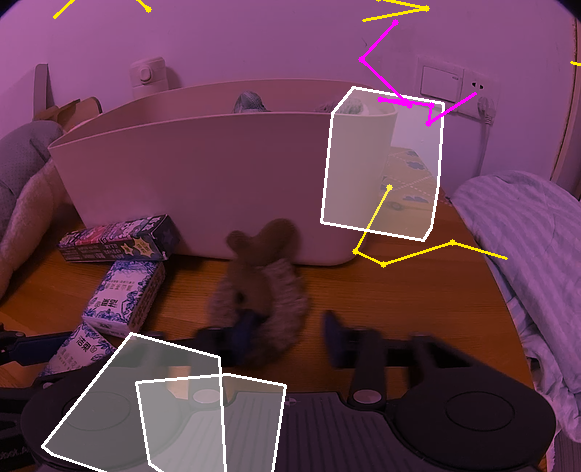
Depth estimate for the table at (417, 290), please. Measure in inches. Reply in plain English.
The range from the camera to the table at (417, 290) is 7.5 in.

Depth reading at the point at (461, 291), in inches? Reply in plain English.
The camera is separated from the point at (461, 291) by 7.4 in.

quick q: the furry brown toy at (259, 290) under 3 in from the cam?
No

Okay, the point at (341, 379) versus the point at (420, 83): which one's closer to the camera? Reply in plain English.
Comparing the point at (341, 379) and the point at (420, 83), the smaller distance from the camera belongs to the point at (341, 379).

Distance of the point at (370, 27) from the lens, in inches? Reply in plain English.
The camera sees the point at (370, 27) at a depth of 11.8 in.

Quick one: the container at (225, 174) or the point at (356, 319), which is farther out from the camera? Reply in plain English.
Given the point at (356, 319) and the container at (225, 174), the farther one from the lens is the point at (356, 319).

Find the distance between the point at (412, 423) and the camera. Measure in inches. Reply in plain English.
The depth of the point at (412, 423) is 1.8 in.

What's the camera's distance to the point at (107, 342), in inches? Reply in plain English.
The range from the camera to the point at (107, 342) is 5.3 in.

